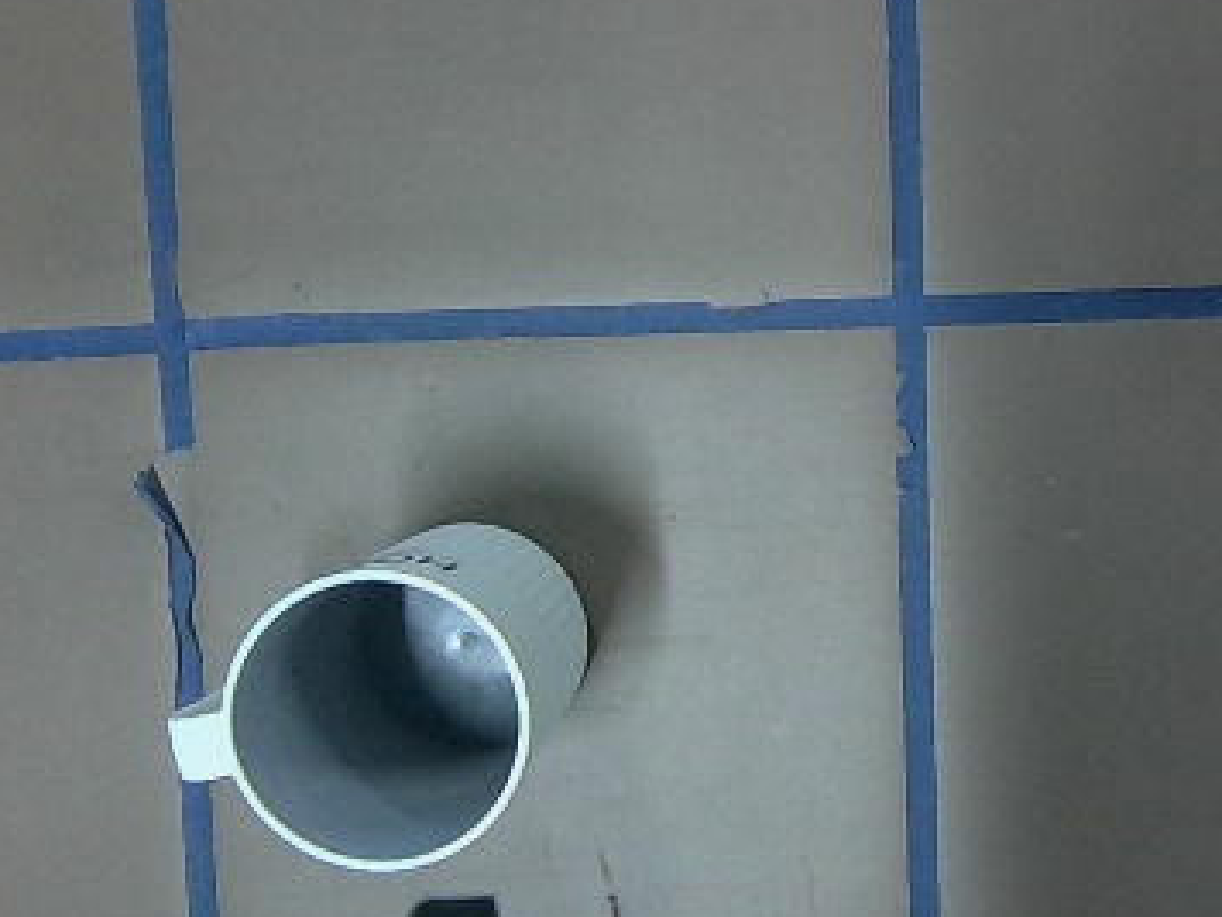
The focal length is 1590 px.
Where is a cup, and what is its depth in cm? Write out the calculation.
Pixel: (386, 702)
Endpoints: (279, 830), (531, 544)
Size in the image = √((531 - 279)² + (830 - 544)²) = 381 px
Real size ≈ 11.2 cm
Distance from the camera = focal length · real size / size in the image = 1590 · 11.2 / 381 = 46.7 cm
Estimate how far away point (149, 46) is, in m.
0.51
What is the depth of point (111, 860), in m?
0.53
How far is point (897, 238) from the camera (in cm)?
50.8
